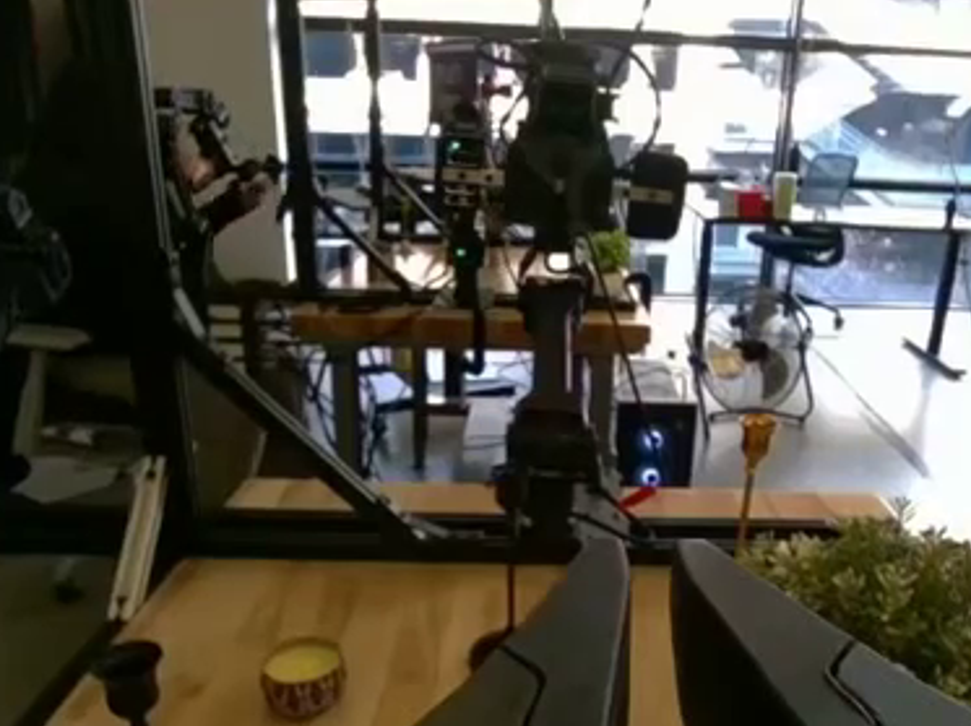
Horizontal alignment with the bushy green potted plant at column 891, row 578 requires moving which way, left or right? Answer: right
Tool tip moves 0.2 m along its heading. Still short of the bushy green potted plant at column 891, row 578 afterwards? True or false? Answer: true
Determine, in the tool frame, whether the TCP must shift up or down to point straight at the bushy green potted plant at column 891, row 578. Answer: down
